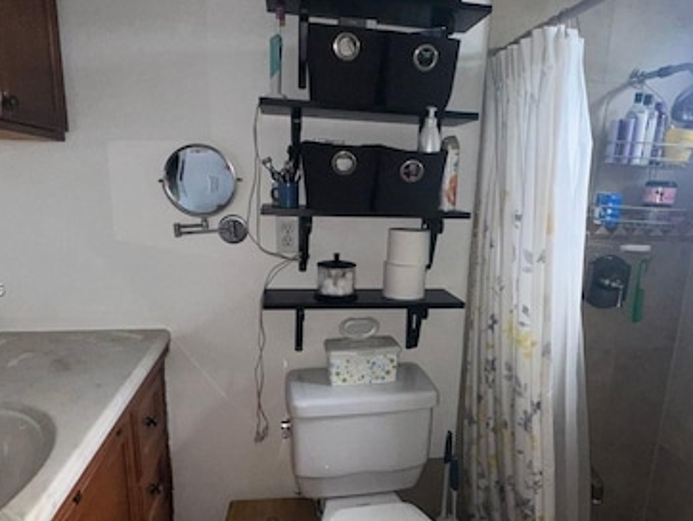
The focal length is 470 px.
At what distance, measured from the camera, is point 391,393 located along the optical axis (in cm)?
141

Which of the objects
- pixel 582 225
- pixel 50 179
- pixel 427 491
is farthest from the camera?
pixel 427 491

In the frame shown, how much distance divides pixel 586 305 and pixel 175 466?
5.22 ft

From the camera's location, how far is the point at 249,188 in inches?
59.7

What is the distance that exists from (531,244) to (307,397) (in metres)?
0.77

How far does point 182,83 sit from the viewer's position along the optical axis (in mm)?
1457

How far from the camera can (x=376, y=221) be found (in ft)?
5.17

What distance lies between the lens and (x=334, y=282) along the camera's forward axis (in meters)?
1.46

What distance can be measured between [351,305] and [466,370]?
0.55 meters

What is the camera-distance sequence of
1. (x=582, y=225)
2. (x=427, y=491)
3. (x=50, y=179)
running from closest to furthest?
1. (x=582, y=225)
2. (x=50, y=179)
3. (x=427, y=491)

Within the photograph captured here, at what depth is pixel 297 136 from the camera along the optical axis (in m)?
1.47

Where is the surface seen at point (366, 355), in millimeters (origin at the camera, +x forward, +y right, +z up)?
(1455, 69, -301)

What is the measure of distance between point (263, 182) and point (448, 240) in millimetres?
645

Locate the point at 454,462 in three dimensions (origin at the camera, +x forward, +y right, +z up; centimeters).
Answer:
(162, 39, -73)

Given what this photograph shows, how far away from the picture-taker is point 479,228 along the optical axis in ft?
5.18

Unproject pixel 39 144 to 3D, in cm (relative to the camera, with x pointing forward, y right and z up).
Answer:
(144, -88, 33)

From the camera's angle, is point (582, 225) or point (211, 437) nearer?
point (582, 225)

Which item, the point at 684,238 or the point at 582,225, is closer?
the point at 582,225

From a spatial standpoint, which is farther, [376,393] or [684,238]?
[684,238]

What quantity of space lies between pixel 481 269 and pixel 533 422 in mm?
524

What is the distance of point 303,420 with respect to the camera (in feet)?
4.49

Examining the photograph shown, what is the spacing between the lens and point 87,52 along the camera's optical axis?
1.42 meters

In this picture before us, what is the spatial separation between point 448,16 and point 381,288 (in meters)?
0.83
